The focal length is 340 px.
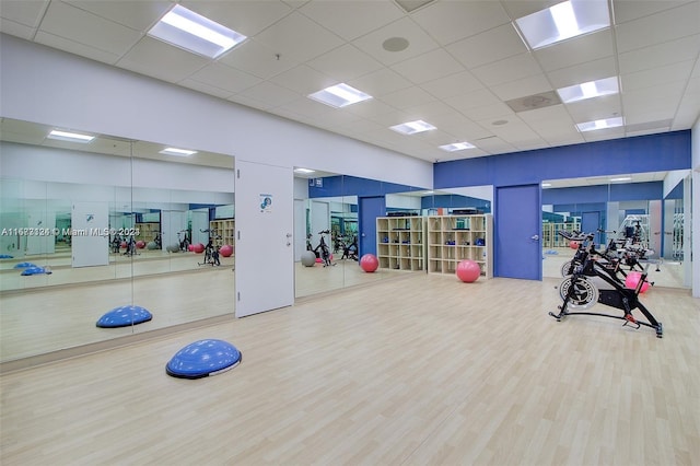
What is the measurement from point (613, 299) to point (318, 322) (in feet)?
12.9

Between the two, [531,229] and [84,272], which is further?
[531,229]

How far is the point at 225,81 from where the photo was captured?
14.1 ft

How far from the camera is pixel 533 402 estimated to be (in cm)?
261

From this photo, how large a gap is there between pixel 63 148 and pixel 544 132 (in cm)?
777

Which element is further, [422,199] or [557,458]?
[422,199]

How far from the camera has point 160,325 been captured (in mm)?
4344

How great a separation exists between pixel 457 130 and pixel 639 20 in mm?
3568

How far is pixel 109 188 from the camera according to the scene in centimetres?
443

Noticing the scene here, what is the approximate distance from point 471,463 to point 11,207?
4.86m

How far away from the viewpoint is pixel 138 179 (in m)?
4.52

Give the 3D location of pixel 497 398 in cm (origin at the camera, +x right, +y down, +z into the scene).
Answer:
(115, 130, 267)

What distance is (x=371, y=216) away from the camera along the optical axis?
27.6 ft

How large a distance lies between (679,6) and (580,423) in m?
3.47

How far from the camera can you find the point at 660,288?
695 centimetres

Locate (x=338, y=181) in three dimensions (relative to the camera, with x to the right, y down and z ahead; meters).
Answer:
(-0.23, -1.06, 6.93)

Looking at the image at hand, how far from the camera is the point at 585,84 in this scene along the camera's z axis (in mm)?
4699

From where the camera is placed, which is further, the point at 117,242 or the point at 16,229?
the point at 117,242

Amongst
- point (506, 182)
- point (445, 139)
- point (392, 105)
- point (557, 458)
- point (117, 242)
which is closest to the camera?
point (557, 458)

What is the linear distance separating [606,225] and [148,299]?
9.39 meters

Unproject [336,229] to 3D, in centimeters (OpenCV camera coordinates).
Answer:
(-30, -8, 737)

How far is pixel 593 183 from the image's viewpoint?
772 centimetres

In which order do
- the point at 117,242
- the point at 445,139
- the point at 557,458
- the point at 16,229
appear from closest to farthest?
the point at 557,458
the point at 16,229
the point at 117,242
the point at 445,139
